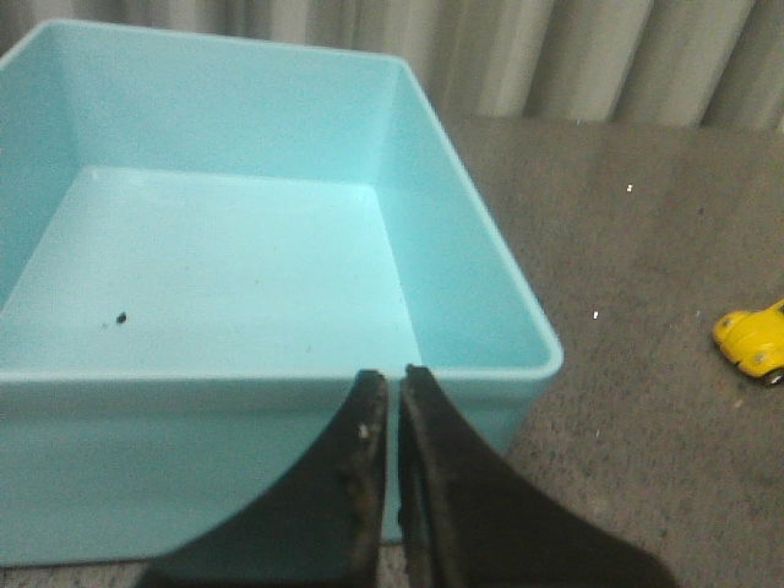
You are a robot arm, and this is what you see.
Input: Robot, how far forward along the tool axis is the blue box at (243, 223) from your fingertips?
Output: Something like 298mm.
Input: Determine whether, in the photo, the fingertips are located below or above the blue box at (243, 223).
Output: The fingertips appear below the blue box at (243, 223) in the photo.
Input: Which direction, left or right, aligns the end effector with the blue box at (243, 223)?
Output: Left!
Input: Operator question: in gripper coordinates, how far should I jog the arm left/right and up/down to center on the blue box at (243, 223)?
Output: Shift 97mm to the left and 42mm down.
